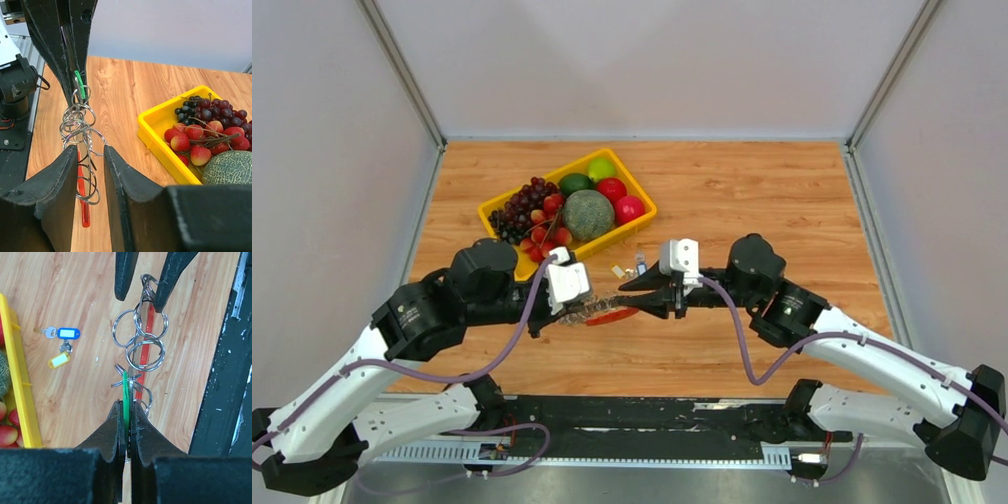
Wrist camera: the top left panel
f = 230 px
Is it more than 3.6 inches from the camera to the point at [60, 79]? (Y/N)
Y

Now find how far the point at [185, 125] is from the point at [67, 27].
distance from the point at [67, 27] to the point at [185, 125] is roughly 17.6 inches

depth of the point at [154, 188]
From where the picture was taken, the point at [154, 188] is about 3.1 inches away.

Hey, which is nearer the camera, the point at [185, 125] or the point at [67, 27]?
Measured from the camera, the closer of the point at [185, 125] and the point at [67, 27] is the point at [67, 27].

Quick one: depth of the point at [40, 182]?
Looking through the camera, the point at [40, 182] is about 3.2 inches away.

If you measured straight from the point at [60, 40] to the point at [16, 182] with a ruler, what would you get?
Measured in 3D, the distance from the point at [60, 40] to the point at [16, 182] is 13.5 inches.

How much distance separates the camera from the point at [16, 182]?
In this image, the depth of the point at [16, 182] is roughly 15.9 inches.

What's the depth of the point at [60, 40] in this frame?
The camera is separated from the point at [60, 40] by 6.0 inches.

